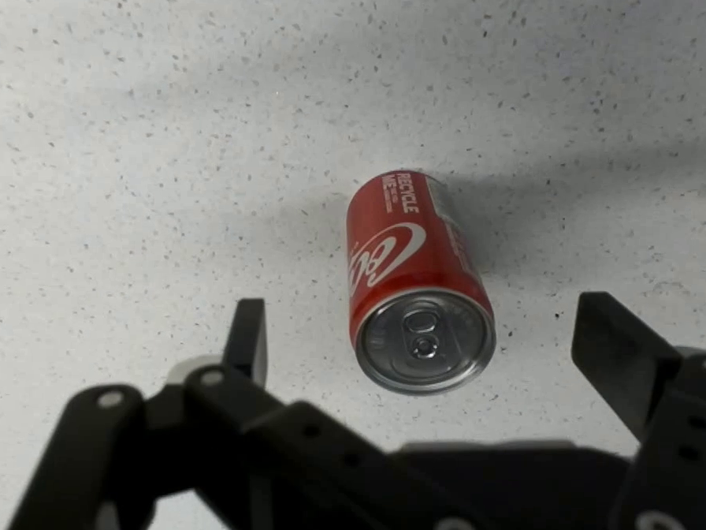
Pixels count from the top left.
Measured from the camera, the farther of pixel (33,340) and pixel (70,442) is pixel (33,340).
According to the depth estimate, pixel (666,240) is 31.4 centimetres from the camera.
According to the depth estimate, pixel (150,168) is 28.7 centimetres from the camera.
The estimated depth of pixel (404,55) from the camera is 26.0 centimetres.
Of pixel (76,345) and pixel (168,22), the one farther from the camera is pixel (76,345).
